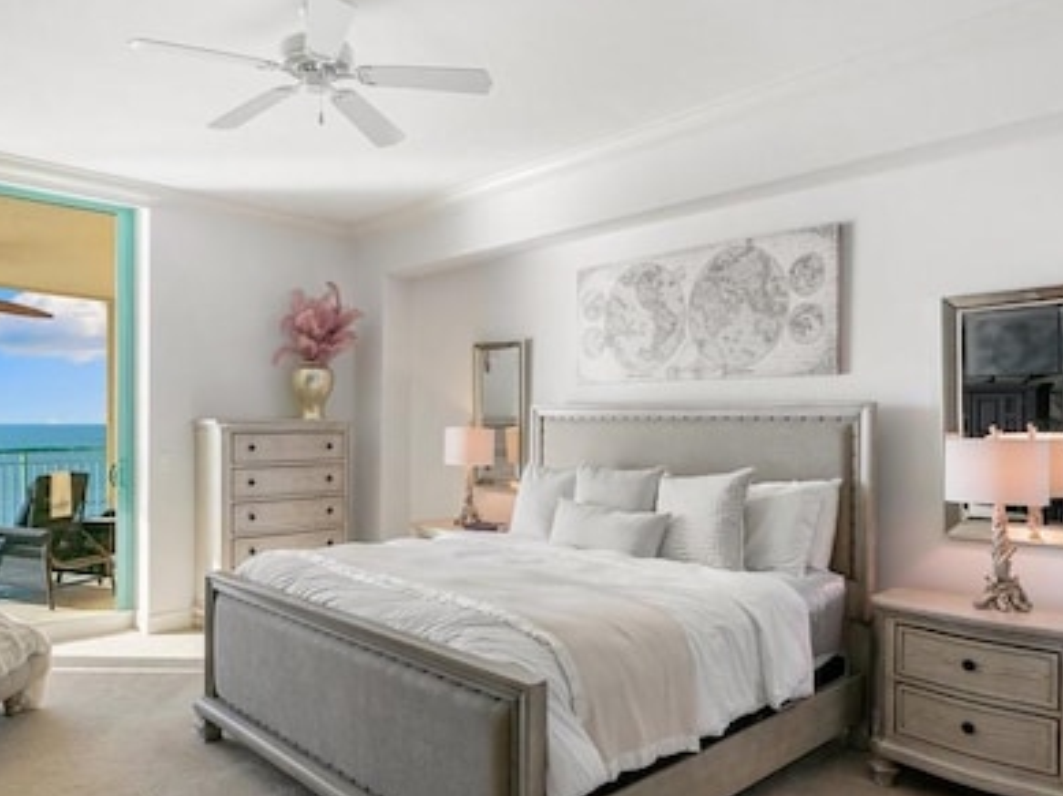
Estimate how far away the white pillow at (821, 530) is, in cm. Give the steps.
Edge pixels: (815, 479), (829, 570)
Real size ≈ 38.3 cm
Size in pixels = √((829 − 815)² + (570 − 479)²) = 92 px
Focal length ≈ 840 px
Depth = focal length × real size ÷ size in pixels = 840 × 38.3 ÷ 92 = 349.7 cm
